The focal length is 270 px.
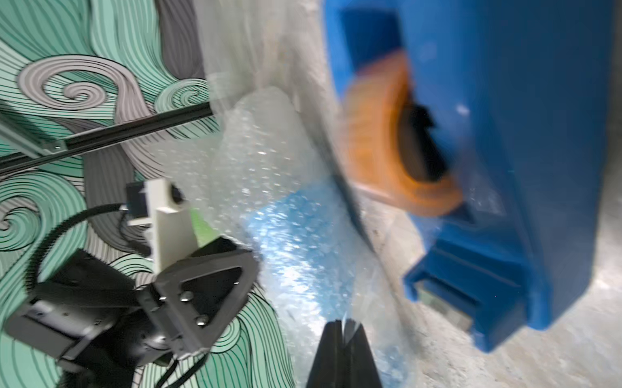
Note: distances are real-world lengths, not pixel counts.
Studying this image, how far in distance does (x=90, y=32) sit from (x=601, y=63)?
671 millimetres

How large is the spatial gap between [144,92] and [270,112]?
62.6cm

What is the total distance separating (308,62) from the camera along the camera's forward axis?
192mm

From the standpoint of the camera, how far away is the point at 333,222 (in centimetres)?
20.1

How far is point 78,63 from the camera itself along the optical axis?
548 mm

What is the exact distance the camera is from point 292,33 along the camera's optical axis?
0.655 ft

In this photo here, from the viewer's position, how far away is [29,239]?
670 millimetres

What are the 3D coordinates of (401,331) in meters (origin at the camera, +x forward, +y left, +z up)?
(0.207, -0.071, -0.098)

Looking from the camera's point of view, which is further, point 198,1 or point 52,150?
point 52,150

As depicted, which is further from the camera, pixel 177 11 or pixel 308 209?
pixel 177 11

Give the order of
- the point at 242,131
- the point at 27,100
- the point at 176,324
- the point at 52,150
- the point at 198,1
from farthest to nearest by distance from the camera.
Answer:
the point at 52,150, the point at 27,100, the point at 198,1, the point at 176,324, the point at 242,131

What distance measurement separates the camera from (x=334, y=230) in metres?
0.200

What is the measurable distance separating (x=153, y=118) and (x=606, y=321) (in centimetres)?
88.9

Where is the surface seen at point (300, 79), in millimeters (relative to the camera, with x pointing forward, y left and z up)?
(214, 7, 85)

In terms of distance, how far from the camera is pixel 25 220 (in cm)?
67.4

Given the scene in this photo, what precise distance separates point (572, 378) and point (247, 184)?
194mm

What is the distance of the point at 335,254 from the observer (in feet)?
0.649
